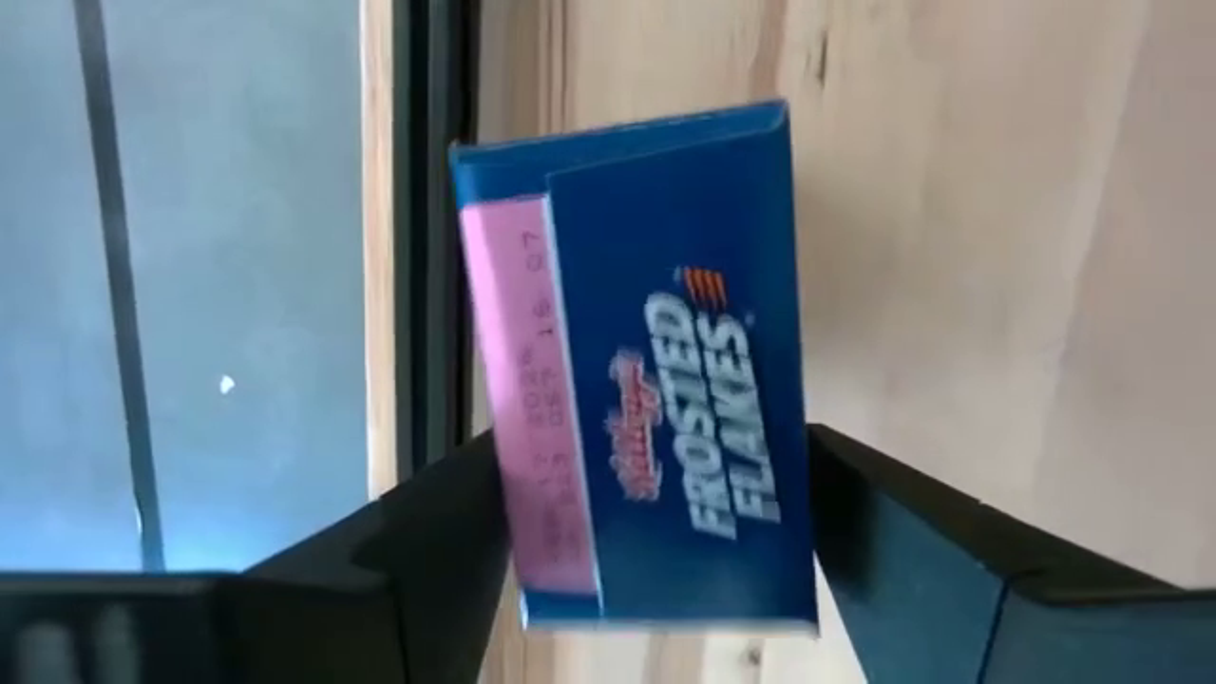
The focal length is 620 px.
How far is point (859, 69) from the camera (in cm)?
17.3
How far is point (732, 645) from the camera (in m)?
0.221
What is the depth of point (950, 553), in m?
0.066
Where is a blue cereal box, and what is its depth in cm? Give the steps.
Pixel: (627, 219)
Opposite edges: (619, 127), (648, 622)
Span in pixels = sqrt((648 - 619)^2 + (622 - 127)^2) = 496 px
Real span ≈ 6.6 cm
Depth = focal length * real span / span in pixels = 620 * 6.6 / 496 = 8.2 cm
